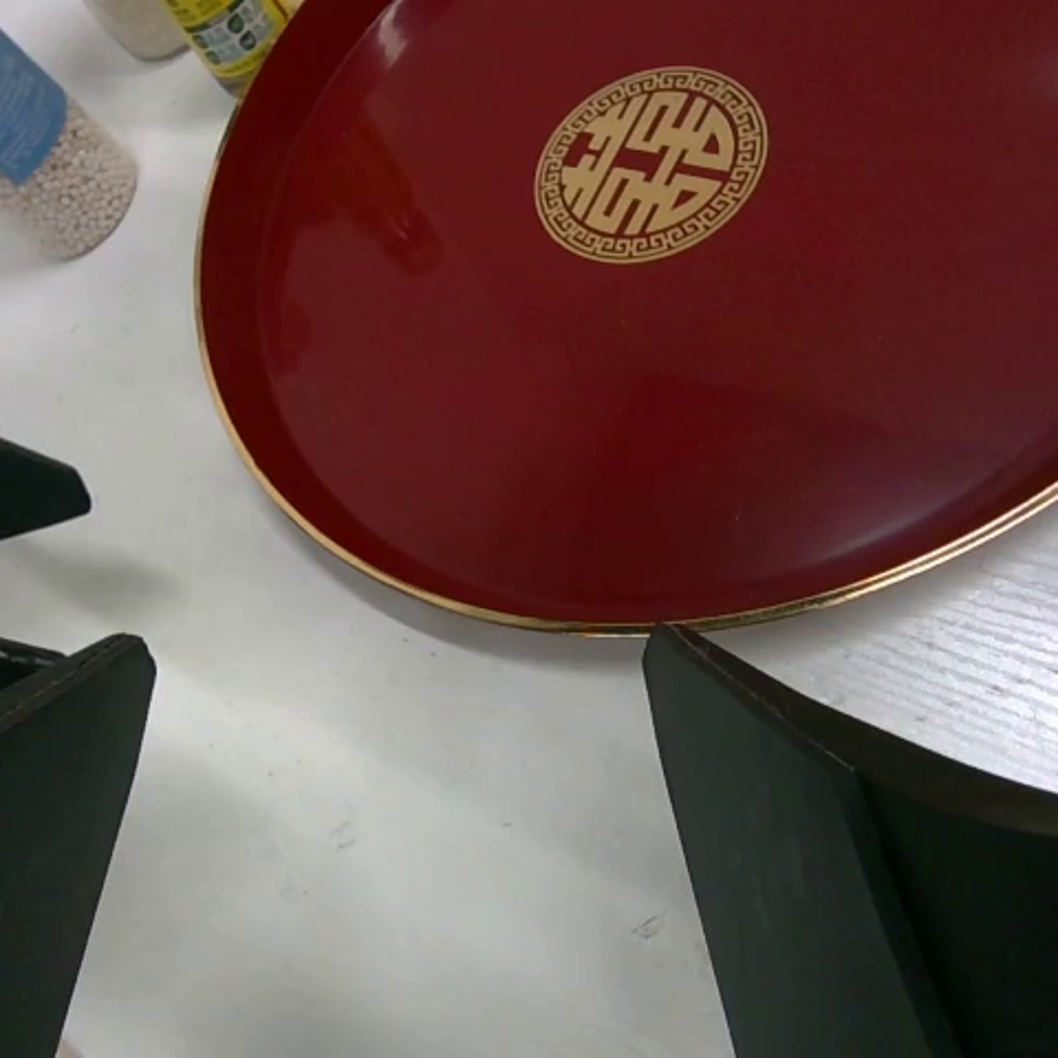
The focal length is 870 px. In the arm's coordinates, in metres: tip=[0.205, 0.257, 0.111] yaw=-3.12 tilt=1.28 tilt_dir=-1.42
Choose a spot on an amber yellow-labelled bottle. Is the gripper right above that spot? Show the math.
Amber yellow-labelled bottle: at (232, 34)
Going straight down, the gripper lands at: (556, 729)
Offset right in the image ≈ -0.093 m
Offset up in the image ≈ 0.257 m
Image right, in the arm's axes = (cos(yaw), sin(yaw)) = (cos(-3.12), sin(-3.12)) = (-1.000, -0.022)
Image up, in the arm's axes = (-sin(yaw), cos(yaw)) = (0.022, -1.000)
Move = offset right × image right + offset up × image up = -0.093 × (-1.000, -0.022) + 0.257 × (0.022, -1.000) = (0.099, -0.255) m
Goal = tip + move = (0.205, 0.257) + (0.099, -0.255) = (0.304, 0.002) m
Length of the move = √(0.099² + (-0.255)²) = 0.274 m
Lined up (within 0.02 m)? 0.274 ≥ 0.02, so no
